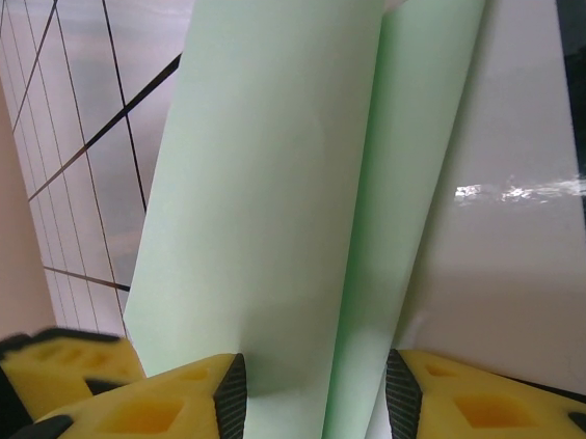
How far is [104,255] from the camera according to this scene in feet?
1.01

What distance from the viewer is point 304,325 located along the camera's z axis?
3.87 inches

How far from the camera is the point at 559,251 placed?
2.55 inches

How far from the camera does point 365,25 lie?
0.270 feet

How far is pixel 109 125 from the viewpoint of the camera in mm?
239

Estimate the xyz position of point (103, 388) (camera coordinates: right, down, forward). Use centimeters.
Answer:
(-6.1, 5.4, 13.2)

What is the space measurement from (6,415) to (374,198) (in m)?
0.15

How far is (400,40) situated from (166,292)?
0.281ft

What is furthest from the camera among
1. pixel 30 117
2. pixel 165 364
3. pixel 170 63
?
pixel 30 117

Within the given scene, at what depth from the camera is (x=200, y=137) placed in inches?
4.04

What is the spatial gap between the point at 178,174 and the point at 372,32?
58mm

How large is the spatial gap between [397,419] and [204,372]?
0.135ft

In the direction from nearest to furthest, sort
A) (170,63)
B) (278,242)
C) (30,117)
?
(278,242), (170,63), (30,117)

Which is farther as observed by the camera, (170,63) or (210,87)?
(170,63)

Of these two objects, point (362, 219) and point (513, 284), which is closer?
point (513, 284)

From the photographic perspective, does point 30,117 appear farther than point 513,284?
Yes

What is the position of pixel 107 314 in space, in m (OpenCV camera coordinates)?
(-0.151, 0.078, 0.339)

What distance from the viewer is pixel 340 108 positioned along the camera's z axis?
86 millimetres

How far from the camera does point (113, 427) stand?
64 millimetres

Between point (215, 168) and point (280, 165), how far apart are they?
0.058ft

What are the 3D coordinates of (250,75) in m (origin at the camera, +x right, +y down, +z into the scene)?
(-0.009, -0.033, 0.093)

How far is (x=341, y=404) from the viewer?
11.0 cm

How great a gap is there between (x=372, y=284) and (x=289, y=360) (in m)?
0.03
